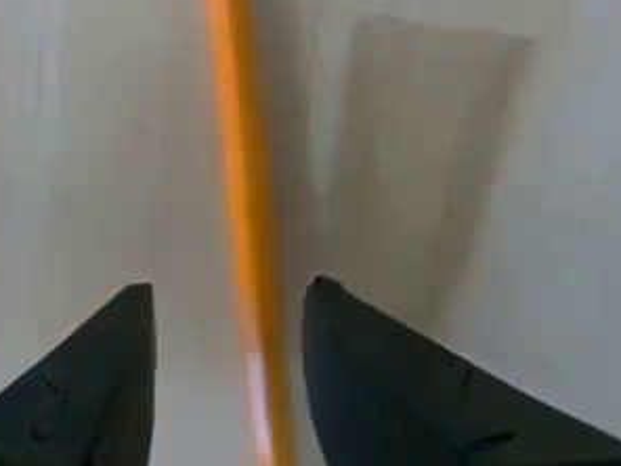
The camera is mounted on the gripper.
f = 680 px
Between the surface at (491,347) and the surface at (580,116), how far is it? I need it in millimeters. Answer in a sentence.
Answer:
The surface at (491,347) lies at a distance from the surface at (580,116) of about 44mm.
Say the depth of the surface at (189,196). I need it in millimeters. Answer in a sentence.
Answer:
As far as I can tell, the surface at (189,196) is 121mm from the camera.
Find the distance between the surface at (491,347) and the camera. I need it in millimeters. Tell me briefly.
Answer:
Measured from the camera, the surface at (491,347) is 136mm away.
